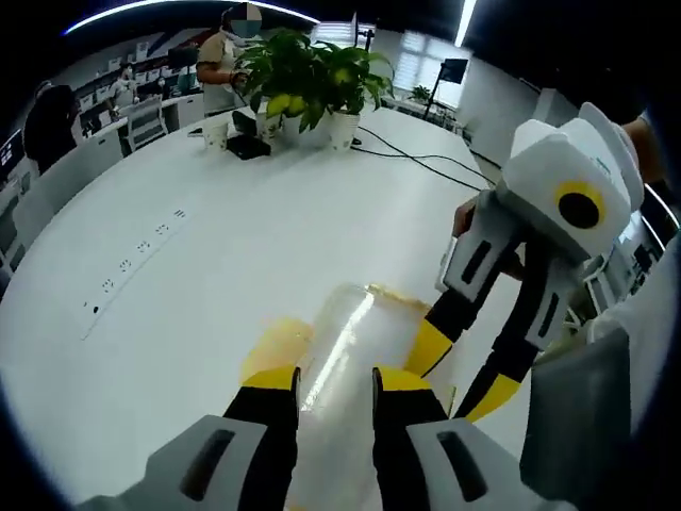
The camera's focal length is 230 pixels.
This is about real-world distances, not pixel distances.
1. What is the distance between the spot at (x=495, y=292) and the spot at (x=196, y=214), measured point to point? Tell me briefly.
I'd say 49.7 centimeters.
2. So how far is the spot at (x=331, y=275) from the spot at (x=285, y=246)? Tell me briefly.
Just about 7.3 centimeters.
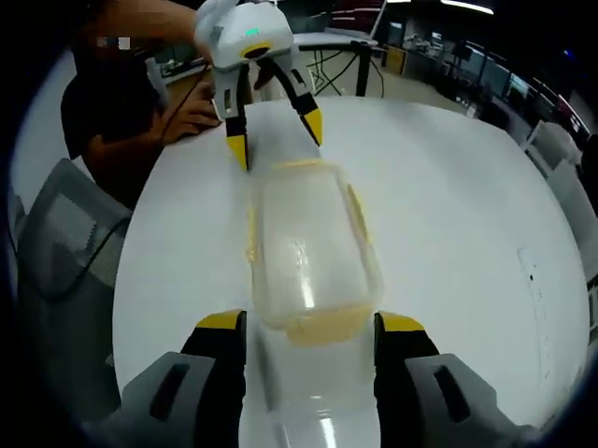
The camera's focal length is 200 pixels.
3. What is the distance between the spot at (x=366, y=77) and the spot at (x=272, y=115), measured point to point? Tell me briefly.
I'd say 44.0 centimeters.
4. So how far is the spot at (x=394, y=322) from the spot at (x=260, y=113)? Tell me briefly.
Just about 40.5 centimeters.
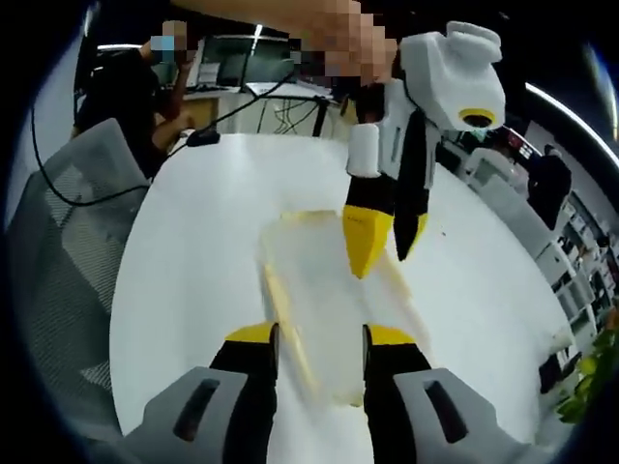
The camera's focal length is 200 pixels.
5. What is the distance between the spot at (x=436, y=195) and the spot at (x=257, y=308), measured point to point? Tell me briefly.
I'd say 59.0 centimeters.
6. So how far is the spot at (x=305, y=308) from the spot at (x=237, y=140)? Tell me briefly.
Just about 50.7 centimeters.
